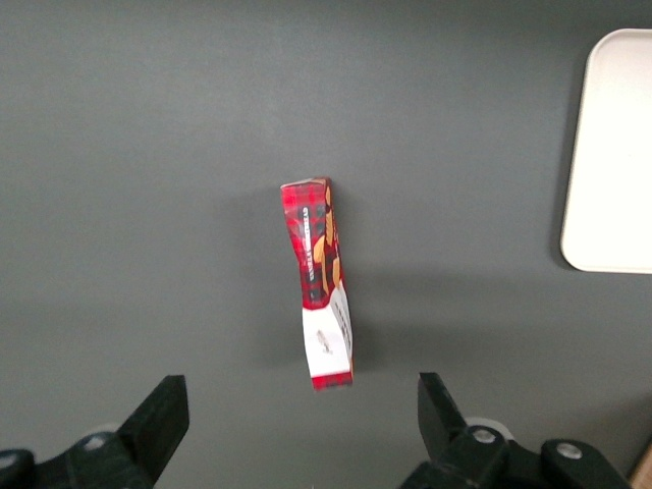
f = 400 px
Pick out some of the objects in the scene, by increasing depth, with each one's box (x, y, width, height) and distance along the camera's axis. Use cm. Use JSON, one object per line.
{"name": "red shortbread cookie packet", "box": [281, 177, 71, 213], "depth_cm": 36.6}
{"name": "white plastic tray", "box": [561, 30, 91, 243], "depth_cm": 46.8}

